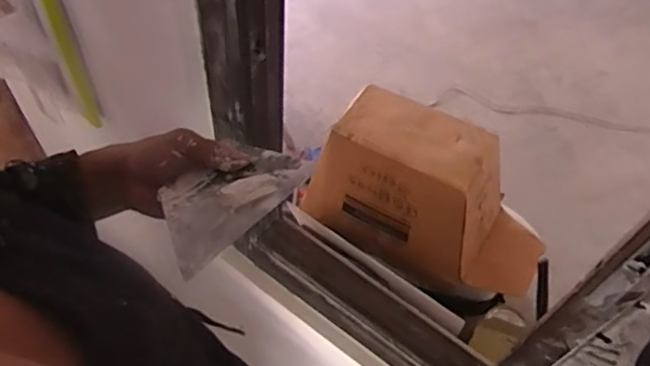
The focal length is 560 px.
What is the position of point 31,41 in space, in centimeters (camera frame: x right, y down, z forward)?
(-48.3, -23.3, 92.2)

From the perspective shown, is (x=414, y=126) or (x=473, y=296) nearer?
(x=414, y=126)

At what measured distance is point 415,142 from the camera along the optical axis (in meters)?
2.083

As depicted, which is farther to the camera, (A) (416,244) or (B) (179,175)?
(A) (416,244)

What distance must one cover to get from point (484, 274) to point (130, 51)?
1.842 metres

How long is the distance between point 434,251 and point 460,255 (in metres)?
0.101

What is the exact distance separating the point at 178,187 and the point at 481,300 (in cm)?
234.0

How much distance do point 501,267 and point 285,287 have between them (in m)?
1.533

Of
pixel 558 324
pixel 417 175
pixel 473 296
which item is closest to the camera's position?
pixel 558 324

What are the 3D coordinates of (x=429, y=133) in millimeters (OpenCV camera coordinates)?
(388, -184, 2092)

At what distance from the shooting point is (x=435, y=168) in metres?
2.029

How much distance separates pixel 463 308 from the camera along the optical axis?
2646mm

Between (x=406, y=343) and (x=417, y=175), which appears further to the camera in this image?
(x=417, y=175)

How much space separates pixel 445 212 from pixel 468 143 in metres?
0.264

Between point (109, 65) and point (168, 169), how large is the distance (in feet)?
2.533

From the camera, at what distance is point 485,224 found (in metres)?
2.343

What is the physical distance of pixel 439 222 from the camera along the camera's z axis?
6.829 feet

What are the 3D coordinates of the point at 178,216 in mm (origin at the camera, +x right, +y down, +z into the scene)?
(-126, 29, 482)

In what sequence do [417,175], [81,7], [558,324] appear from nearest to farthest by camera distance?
1. [558,324]
2. [81,7]
3. [417,175]

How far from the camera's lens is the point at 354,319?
3.722ft

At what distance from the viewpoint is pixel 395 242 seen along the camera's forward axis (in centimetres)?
221.1

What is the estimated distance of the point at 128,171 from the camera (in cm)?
49.9

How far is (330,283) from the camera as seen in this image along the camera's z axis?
1178 mm
